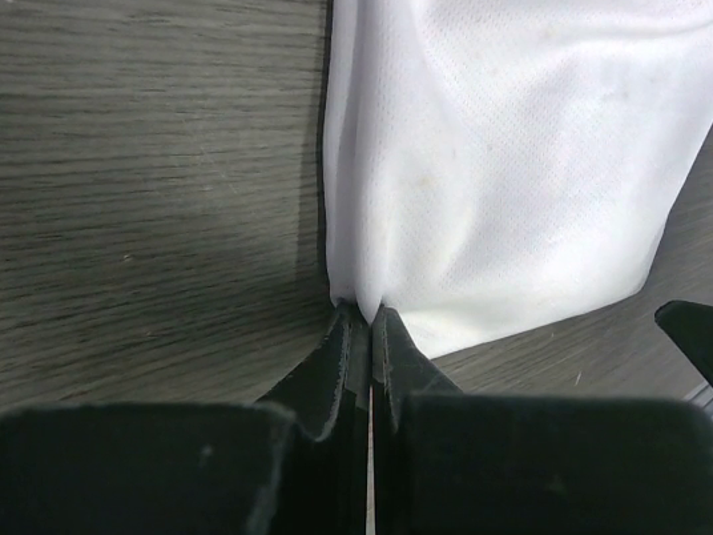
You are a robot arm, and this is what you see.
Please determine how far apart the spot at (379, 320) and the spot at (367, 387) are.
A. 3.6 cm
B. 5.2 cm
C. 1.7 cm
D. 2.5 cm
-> A
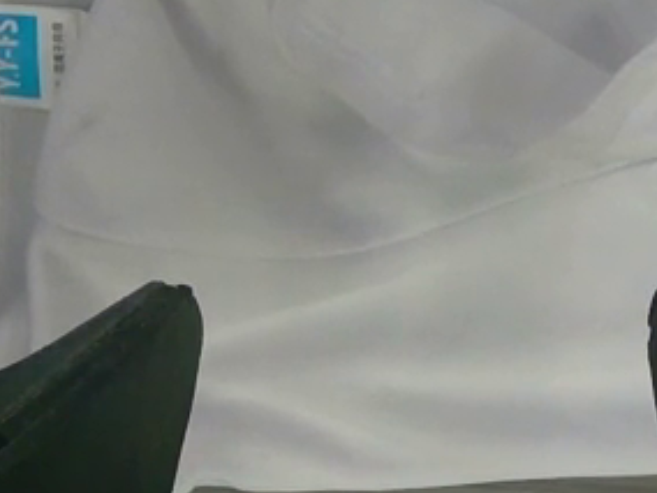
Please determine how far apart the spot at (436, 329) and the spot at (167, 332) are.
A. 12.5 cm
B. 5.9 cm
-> A
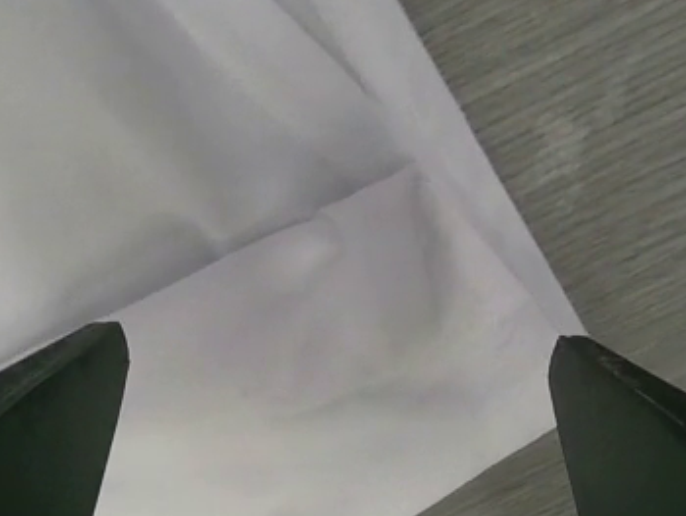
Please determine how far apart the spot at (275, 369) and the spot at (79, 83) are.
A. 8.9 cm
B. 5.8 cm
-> A
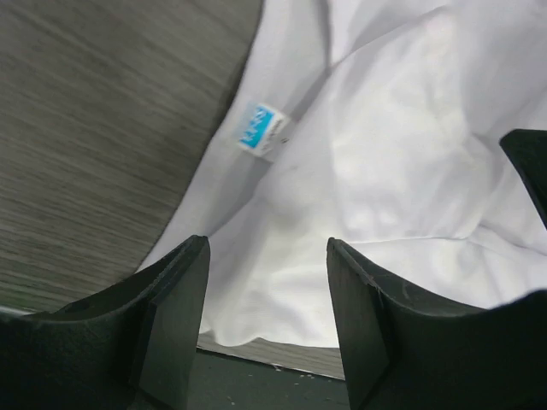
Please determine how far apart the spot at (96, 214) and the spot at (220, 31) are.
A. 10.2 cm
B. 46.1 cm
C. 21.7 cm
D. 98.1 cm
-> A
